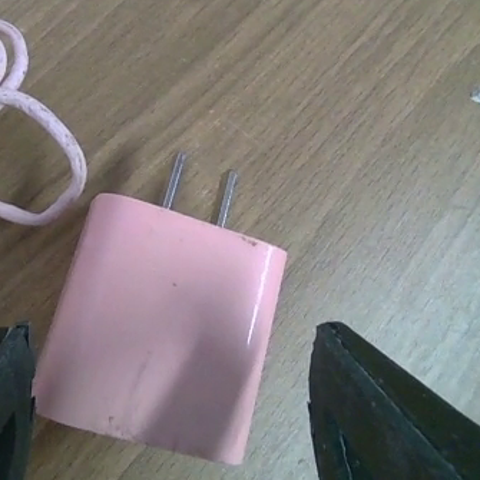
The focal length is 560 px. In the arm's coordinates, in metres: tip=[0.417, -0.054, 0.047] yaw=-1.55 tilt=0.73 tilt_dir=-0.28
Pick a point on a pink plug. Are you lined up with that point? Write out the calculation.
Pink plug: pixel (151, 360)
Going straight down, the gripper lands at: (161, 356)
Error right in the image ≈ -0.002 m
Error up in the image ≈ -0.001 m
Image right, in the arm's axes = (cos(yaw), sin(yaw)) = (cos(-1.55), sin(-1.55)) = (0.021, -1.000)
Image up, in the arm's axes = (-sin(yaw), cos(yaw)) = (1.000, 0.021)
Move = error right × image right + error up × image up = -0.002 × (0.021, -1.000) + (-0.001) × (1.000, 0.021) = (-0.001, 0.002) m
New position = tip + move = (0.417, -0.054) + (-0.001, 0.002) = (0.416, -0.052) m
Distance to move = √((-0.001)² + 0.002²) = 0.002 m
Lined up (within 0.02 m)? 0.002 < 0.02, so yes
